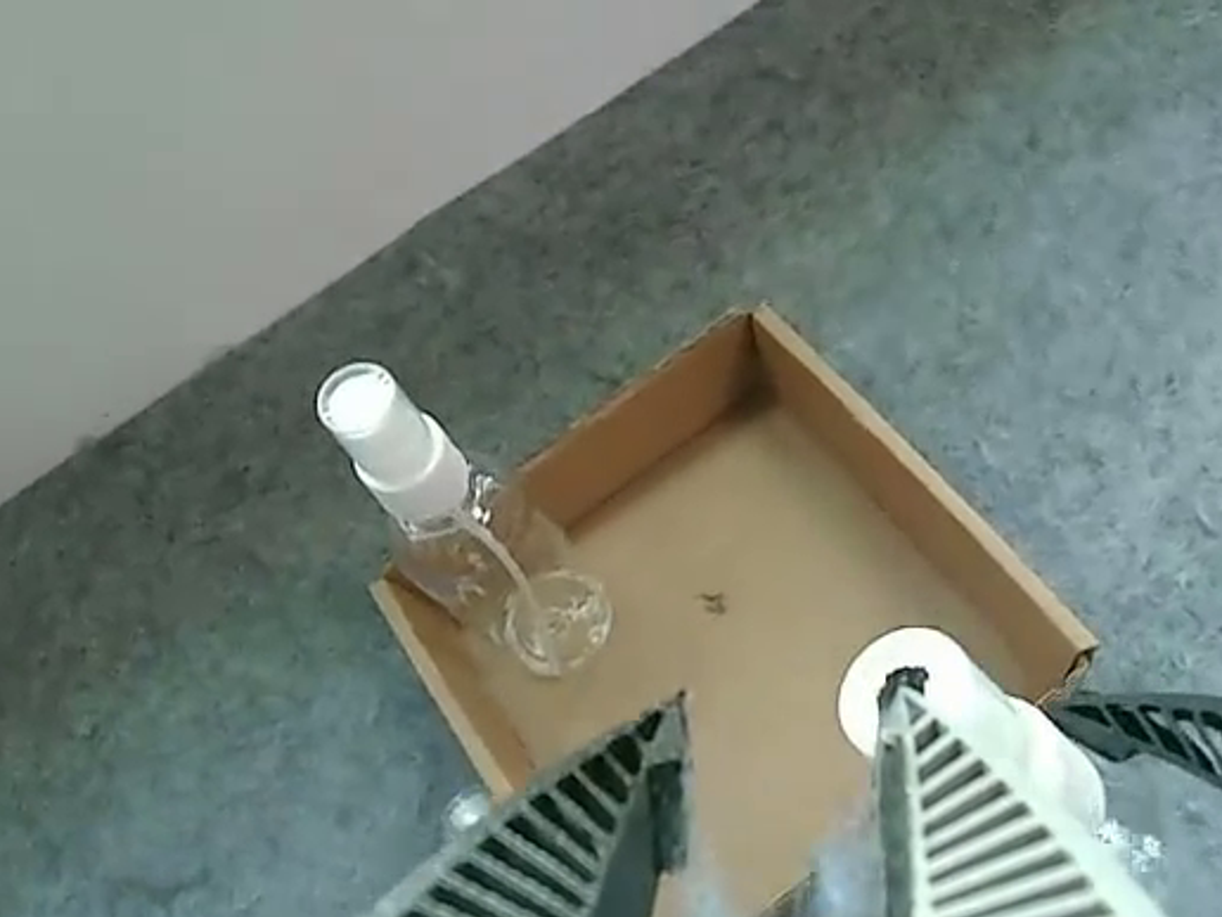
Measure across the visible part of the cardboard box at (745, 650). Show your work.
Physical span: about 14.2 cm
Opposite edges: (576, 427), (859, 801)
Apparent span = sqrt((859 - 576)^2 + (801 - 427)^2) = 469 px
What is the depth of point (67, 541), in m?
0.401
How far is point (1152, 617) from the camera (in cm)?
31.1
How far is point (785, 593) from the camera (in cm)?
33.4
